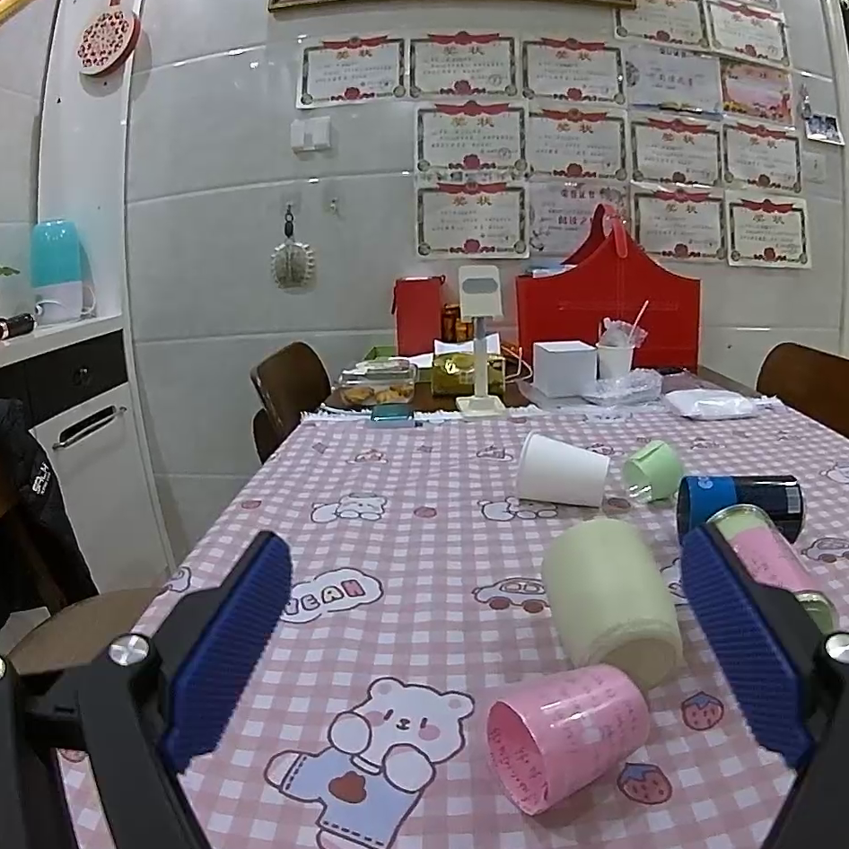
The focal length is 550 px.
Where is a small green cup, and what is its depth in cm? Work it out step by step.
Position in the image: (652, 470)
Opposite edges: (652, 441), (652, 503)
Apparent span = 503 - 441 = 62 px
Real span ≈ 6.4 cm
Depth = focal length * real span / apparent span = 550 * 6.4 / 62 = 56.8 cm
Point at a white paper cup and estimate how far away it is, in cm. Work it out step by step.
Position in the image: (561, 470)
Opposite edges: (518, 465), (607, 479)
Apparent span = sqrt((607 - 518)^2 + (479 - 465)^2) = 90 px
Real span ≈ 9.0 cm
Depth = focal length * real span / apparent span = 550 * 9.0 / 90 = 55.0 cm
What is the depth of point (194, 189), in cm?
125.8
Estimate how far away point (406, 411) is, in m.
0.85
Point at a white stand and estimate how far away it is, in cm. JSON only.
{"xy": [480, 361], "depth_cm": 89.3}
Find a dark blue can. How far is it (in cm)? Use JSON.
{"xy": [768, 496], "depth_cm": 42.6}
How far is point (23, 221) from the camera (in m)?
1.13
